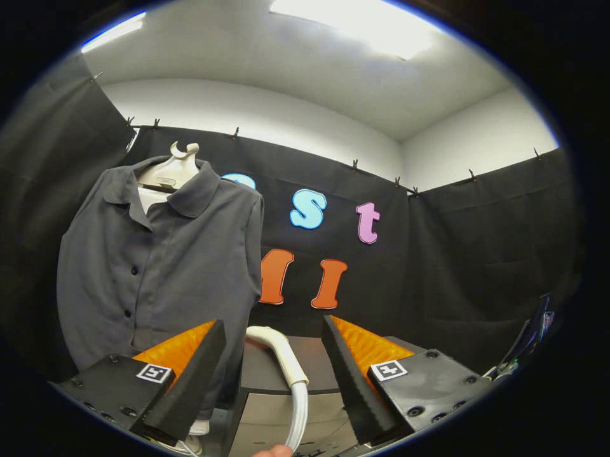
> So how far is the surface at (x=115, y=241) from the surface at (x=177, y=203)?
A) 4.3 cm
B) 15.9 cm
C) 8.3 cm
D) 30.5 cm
B) 15.9 cm
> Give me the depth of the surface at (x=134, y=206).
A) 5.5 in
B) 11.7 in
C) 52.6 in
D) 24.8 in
B) 11.7 in
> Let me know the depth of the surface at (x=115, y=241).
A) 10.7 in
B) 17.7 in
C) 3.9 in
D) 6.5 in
A) 10.7 in
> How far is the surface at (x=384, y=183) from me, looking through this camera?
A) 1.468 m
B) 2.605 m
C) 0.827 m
A) 1.468 m
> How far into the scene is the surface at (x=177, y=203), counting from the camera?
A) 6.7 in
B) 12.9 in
B) 12.9 in
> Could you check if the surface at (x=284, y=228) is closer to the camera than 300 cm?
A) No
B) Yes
B) Yes
